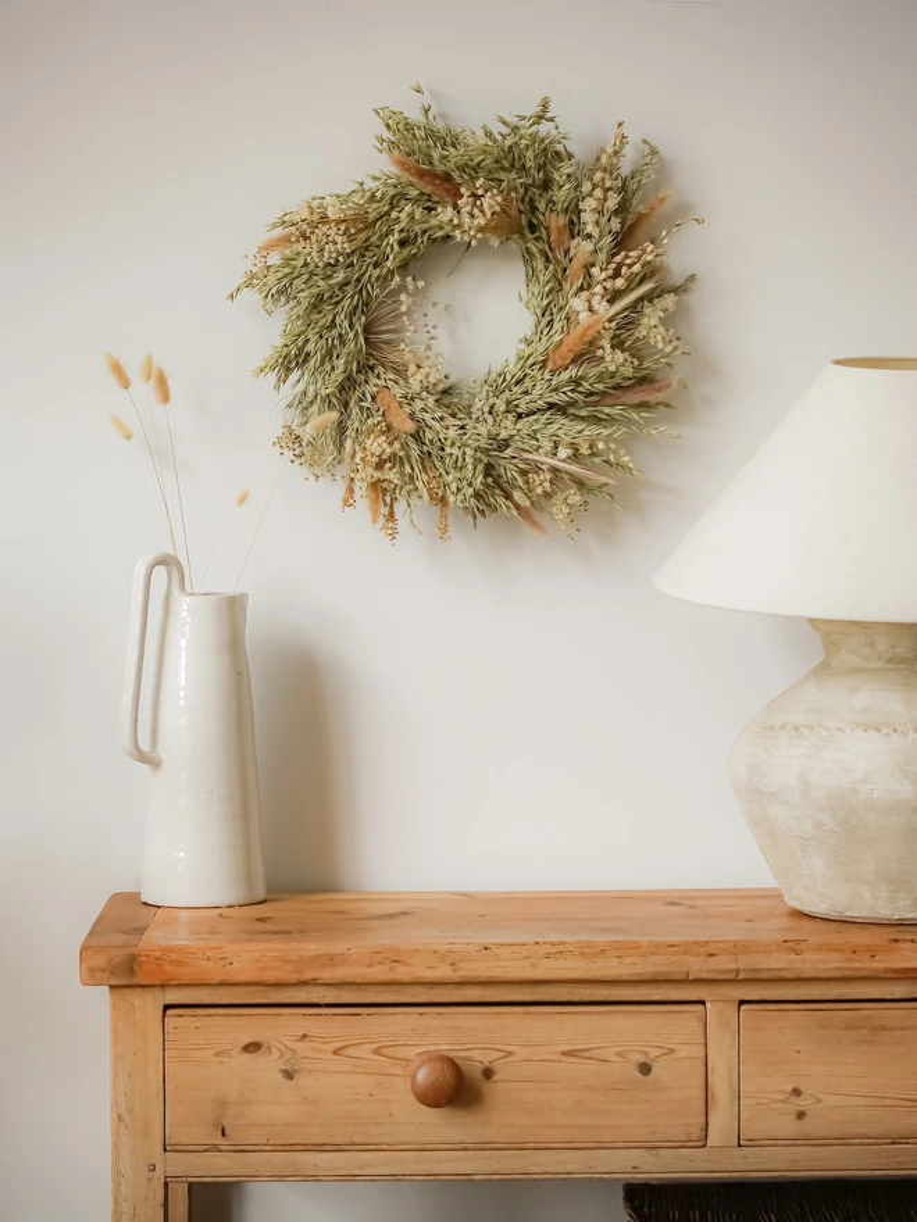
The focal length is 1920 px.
From end to end, how long is the drawer front at [386, 1051]? Report lengths in m. Number only.
Answer: 0.4
What's the tall white vase at [196, 747]'s width? Report lengths in m. Number only.
Answer: 0.1
What's the actual width across the dried wreath at [517, 399]? Report lengths in m. Number only.
Answer: 0.4
Compute the depth of the dried wreath at [517, 399] in camera coordinates. Report lengths in m. Number only.
Answer: 1.7
How long is the tall white vase at [196, 747], as best you can tell? Report lengths in m. Number only.
Answer: 0.3
